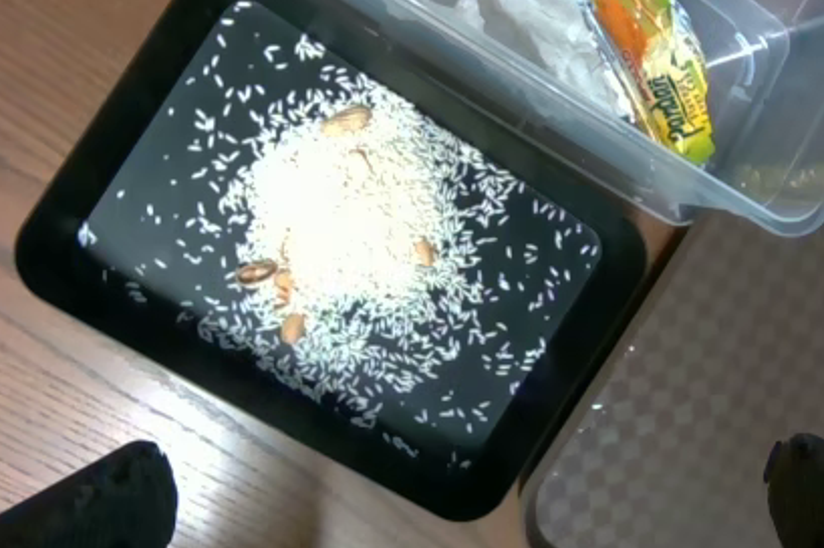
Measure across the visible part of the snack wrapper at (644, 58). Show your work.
True span ≈ 4.7 cm
Edges: (615, 69), (696, 40)
Span in the image = √((696 - 615)² + (69 - 40)²) = 86 px
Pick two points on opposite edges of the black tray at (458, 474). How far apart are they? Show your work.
True span ≈ 29.8 cm
Edges: (107, 101), (593, 372)
Span in the image = √((593 - 107)² + (372 - 101)²) = 556 px
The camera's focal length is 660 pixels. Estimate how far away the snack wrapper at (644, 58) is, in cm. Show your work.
Distance from the camera = focal length × true span / span in the image = 660 × 4.7 / 86 = 36.1 cm
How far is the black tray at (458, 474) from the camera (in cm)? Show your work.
Distance from the camera = focal length × true span / span in the image = 660 × 29.8 / 556 = 35.4 cm
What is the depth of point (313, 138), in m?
0.35
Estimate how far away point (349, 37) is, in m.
0.35
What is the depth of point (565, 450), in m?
0.39
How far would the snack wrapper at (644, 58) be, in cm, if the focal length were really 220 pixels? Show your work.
Distance from the camera = focal length × true span / span in the image = 220 × 4.7 / 86 = 12.0 cm
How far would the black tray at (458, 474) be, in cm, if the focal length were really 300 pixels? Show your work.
Distance from the camera = focal length × true span / span in the image = 300 × 29.8 / 556 = 16.1 cm
